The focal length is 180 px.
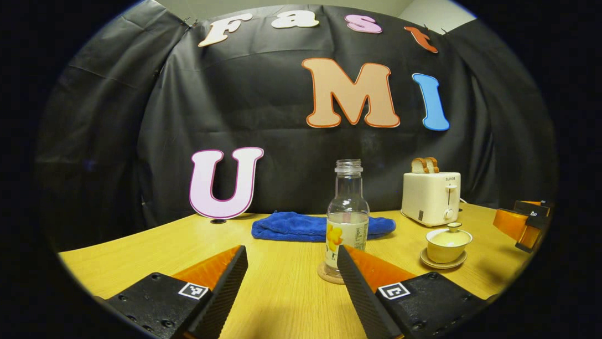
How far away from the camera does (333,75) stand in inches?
21.86

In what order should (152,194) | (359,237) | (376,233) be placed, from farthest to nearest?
(152,194) → (376,233) → (359,237)

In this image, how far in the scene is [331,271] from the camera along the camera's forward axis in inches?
8.17

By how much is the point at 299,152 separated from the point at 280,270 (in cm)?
44.1

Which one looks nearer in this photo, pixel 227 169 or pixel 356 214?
pixel 356 214

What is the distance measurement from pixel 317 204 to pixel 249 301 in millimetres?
485

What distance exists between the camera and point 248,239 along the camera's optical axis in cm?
37.3

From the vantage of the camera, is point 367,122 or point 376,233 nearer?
point 376,233

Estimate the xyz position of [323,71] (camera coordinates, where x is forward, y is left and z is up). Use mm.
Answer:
(555, -88, 408)

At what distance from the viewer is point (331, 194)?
0.613m

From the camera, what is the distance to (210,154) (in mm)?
587

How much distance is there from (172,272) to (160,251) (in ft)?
0.317

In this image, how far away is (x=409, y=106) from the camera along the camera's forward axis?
1.842ft

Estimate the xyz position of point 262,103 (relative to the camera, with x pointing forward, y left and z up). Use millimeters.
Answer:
(591, 137, 272)

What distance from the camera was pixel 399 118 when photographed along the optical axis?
57.1cm

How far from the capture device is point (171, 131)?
1.832 ft

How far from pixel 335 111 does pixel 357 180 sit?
1.436 ft

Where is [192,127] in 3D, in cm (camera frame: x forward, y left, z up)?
(57.7, 41.8, 18.6)

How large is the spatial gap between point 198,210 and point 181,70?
723 mm

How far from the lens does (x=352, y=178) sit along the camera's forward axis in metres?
0.211

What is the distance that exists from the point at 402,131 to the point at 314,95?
1.181 feet

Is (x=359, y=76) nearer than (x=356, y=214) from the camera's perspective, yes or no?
No

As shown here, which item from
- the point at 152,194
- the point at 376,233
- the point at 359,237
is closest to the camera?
the point at 359,237
